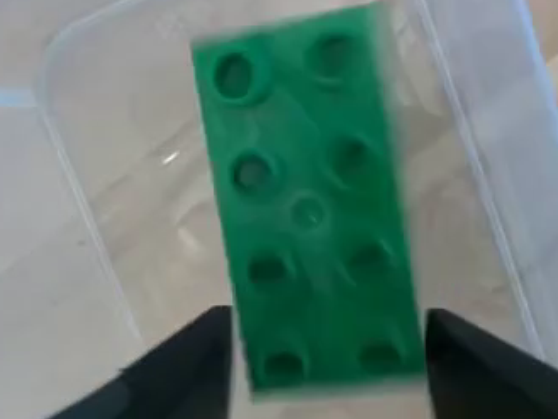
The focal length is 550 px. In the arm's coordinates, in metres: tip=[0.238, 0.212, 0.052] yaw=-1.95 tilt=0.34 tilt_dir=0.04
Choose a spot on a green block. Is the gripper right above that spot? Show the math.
Green block: pixel (311, 194)
Where the gripper would land: (330, 336)
Error right in the image ≈ -0.003 m
Error up in the image ≈ 0.028 m
Image right, in the arm's axes = (cos(yaw), sin(yaw)) = (cos(-1.95), sin(-1.95)) = (-0.370, -0.929)
Image up, in the arm's axes = (-sin(yaw), cos(yaw)) = (0.929, -0.370)
Move = error right * image right + error up * image up = -0.003 * (-0.370, -0.929) + 0.028 * (0.929, -0.370) = (0.027, -0.008) m
Target = tip + move = (0.238, 0.212) + (0.027, -0.008) = (0.265, 0.204) m
Distance to move = sqrt(0.027^2 + (-0.008)^2) = 0.028 m
Lined up (within 0.02 m)? 0.028 >= 0.02, so no
